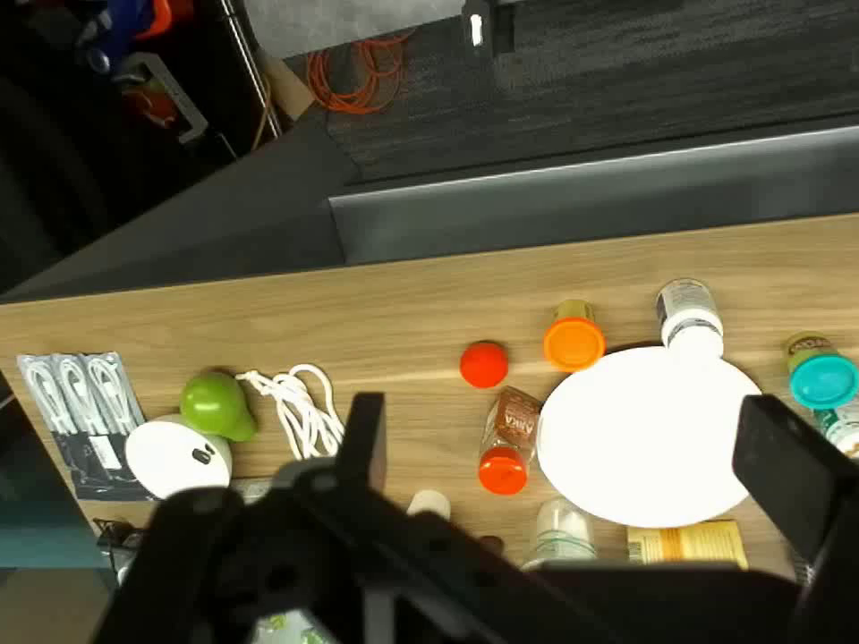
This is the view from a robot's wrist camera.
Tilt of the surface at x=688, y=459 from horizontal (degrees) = 1
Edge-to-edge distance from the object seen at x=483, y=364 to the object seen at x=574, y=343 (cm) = 5
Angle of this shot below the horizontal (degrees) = 59
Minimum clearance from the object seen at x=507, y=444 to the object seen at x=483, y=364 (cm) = 3
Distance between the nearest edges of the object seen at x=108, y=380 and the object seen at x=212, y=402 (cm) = 11
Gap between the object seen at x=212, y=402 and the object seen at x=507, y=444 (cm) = 26
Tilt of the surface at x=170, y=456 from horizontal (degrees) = 3
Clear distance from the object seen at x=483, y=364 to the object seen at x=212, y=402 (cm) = 25
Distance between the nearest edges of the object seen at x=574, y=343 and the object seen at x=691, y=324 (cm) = 5
